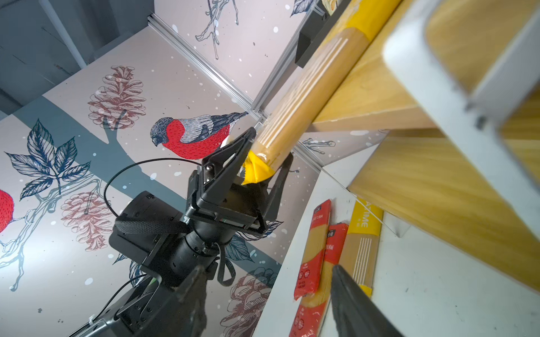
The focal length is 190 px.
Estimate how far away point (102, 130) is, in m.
0.628
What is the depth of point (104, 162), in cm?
61.0
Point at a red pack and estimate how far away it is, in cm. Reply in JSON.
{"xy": [306, 287], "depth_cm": 46.0}
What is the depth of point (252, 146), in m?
0.188
